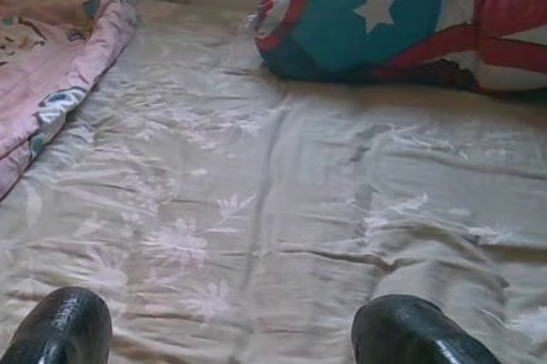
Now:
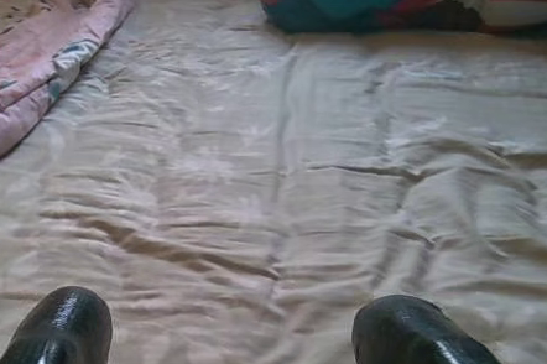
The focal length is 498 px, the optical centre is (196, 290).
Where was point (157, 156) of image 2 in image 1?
[133, 227]
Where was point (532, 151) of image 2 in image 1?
[508, 243]
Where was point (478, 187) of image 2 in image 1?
[448, 284]
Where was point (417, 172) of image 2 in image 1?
[390, 262]
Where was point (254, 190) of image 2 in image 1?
[224, 274]
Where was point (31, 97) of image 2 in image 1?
[10, 157]
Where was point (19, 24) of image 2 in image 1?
[11, 58]
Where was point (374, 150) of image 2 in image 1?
[351, 231]
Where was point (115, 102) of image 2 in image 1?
[98, 157]
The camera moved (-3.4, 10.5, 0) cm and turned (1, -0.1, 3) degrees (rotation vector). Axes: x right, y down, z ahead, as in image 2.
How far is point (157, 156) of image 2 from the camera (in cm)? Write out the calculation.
In image 1: (133, 227)
Lens distortion: small
With the camera's turn undone = (133, 227) rotated by (-1, 0.1, -3) degrees = (131, 239)
Shift in y = 239 - 156 = 83 px
Pixels from centre = 239 - 290 = -51 px
Depth = (focal length × move down - pixels from centre × move ahead) / shift = (498 × 10.5 - (-51) × 0) / 83 = (5229 - 0) / 83 = 5229 / 83 = 63.0 cm
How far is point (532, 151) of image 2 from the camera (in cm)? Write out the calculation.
In image 1: (508, 243)
Lens distortion: too large to triangulate
Depth ≈ 61.6 cm
